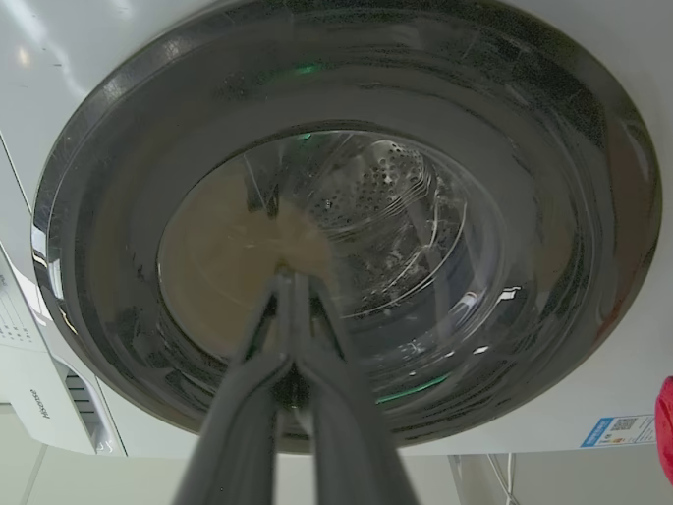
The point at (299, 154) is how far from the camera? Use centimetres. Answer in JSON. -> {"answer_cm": 40.7}
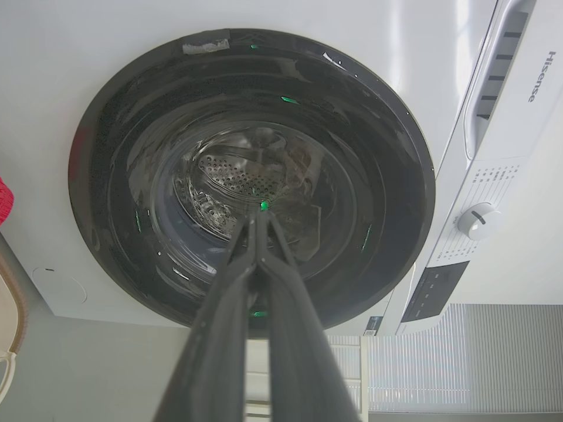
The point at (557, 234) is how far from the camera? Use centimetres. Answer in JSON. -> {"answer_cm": 53.2}
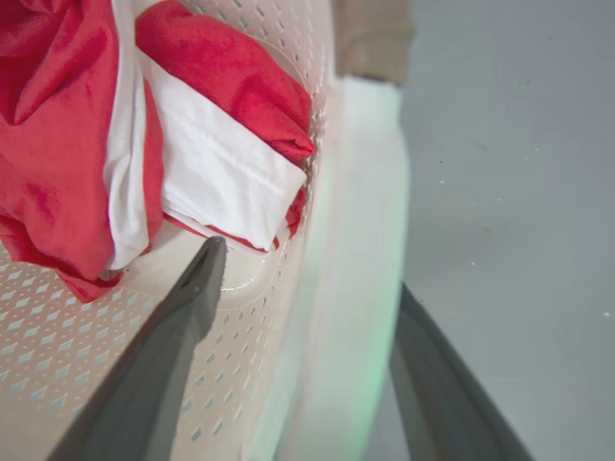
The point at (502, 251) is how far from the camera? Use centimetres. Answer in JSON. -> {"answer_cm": 22.8}
